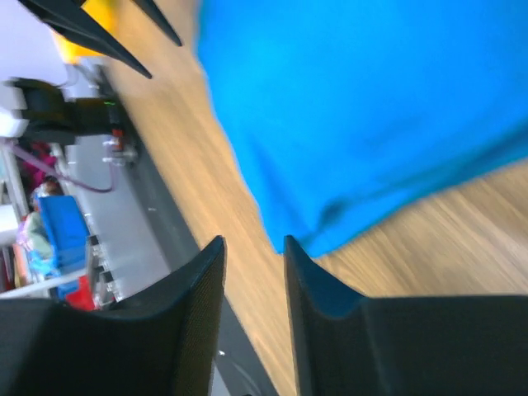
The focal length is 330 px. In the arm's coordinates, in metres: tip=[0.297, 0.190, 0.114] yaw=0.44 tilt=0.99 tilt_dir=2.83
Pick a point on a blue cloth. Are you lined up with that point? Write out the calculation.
Blue cloth: pixel (358, 107)
Where the gripper would land, going straight down: (354, 207)
Offset right in the image ≈ -0.001 m
Offset up in the image ≈ 0.059 m
Image right, in the arm's axes = (cos(yaw), sin(yaw)) = (cos(0.44), sin(0.44)) = (0.905, 0.426)
Image up, in the arm's axes = (-sin(yaw), cos(yaw)) = (-0.426, 0.905)
Move = offset right · image right + offset up · image up = -0.001 · (0.905, 0.426) + 0.059 · (-0.426, 0.905) = (-0.026, 0.053) m
Target = tip + move = (0.297, 0.190) + (-0.026, 0.053) = (0.271, 0.243) m
Distance to move = √((-0.026)² + 0.053²) = 0.059 m
Lined up (within 0.02 m)? 0.059 ≥ 0.02, so no
